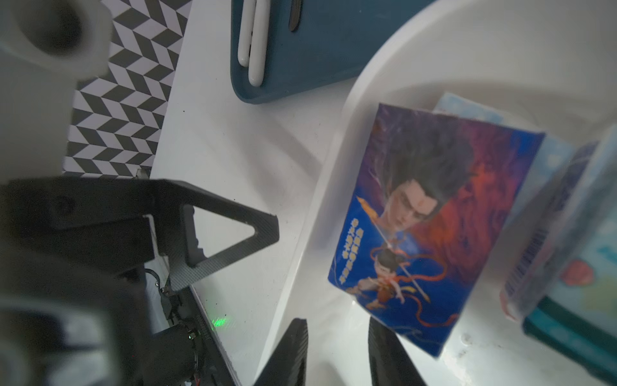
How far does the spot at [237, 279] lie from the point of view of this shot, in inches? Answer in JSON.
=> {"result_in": 9.2}
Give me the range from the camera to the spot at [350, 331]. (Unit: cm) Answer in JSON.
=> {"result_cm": 15.2}
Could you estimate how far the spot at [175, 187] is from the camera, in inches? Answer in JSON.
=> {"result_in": 5.1}
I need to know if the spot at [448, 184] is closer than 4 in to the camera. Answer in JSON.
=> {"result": true}
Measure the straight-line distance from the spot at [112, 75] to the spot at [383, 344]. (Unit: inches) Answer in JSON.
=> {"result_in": 19.2}
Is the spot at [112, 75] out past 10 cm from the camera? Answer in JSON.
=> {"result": true}
